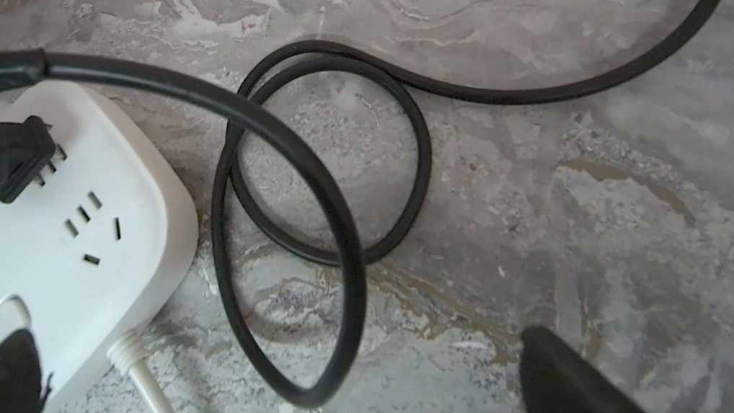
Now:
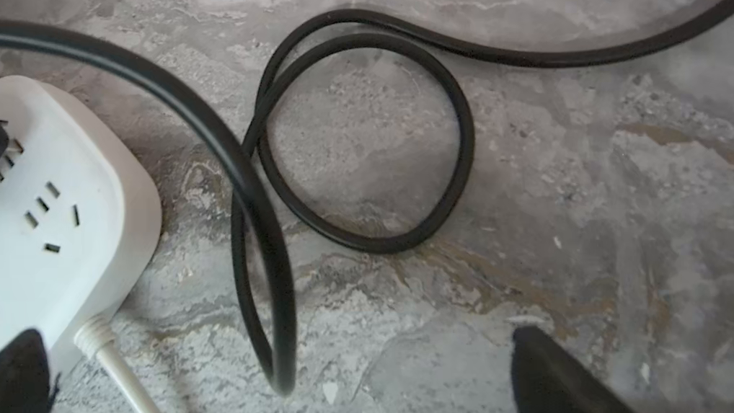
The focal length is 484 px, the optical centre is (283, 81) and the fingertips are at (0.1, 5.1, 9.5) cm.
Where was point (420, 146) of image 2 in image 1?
[377, 176]
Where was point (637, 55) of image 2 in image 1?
[581, 95]
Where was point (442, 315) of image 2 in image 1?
[392, 340]
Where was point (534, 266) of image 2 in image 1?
[479, 294]
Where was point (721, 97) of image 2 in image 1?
[654, 137]
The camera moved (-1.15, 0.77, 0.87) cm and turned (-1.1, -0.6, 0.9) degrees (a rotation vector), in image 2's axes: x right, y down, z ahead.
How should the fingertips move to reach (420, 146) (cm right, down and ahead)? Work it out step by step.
In image 1: (377, 176)
Lens distortion: small
Without the rotation = (377, 176) rotated by (1.1, 0.6, -0.9) degrees = (383, 165)
Shift in x = 383 - 420 = -37 px
Pixels from centre = 383 - 283 = 100 px
Depth = (focal length · move right - pixels from centre · move ahead) / shift = (484 · (-1.15) - 100 · 0.87) / (-37) = (-556.6 - 87) / (-37) = -643.6 / (-37) = 17.4 cm
Right of the camera = (x - centre x) · depth / focal length = (420 - 283) · 17.4 / 484 = 4.9 cm
Down from the camera = (y - centre y) · depth / focal length = (146 - 81) · 17.4 / 484 = 2.3 cm
Offset = (right, down, depth) - fingertips = (4.9, 2.3, 17.4) - (0.1, 5.1, 9.5) = (4.8, -2.8, 7.9) cm
Between the fingers? no
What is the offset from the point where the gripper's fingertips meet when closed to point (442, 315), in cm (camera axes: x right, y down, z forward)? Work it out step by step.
In image 1: (392, 340)
Lens distortion: small
Without the rotation = (392, 340) rotated by (1.1, 0.6, -0.9) degrees = (400, 327)
Shift in x = 400 - 442 = -42 px
Pixels from centre = 400 - 283 = 117 px
Depth = (focal length · move right - pixels from centre · move ahead) / shift = (484 · (-1.15) - 117 · 0.87) / (-42) = (-556.6 - 101.79) / (-42) = -658.39 / (-42) = 15.7 cm
Right of the camera ≈ 5.2 cm
Down from the camera ≈ 7.1 cm
Offset = (right, down, depth) - fingertips = (5.2, 7.1, 15.7) - (0.1, 5.1, 9.5) = (5.1, 2.0, 6.2) cm
Between the fingers? no
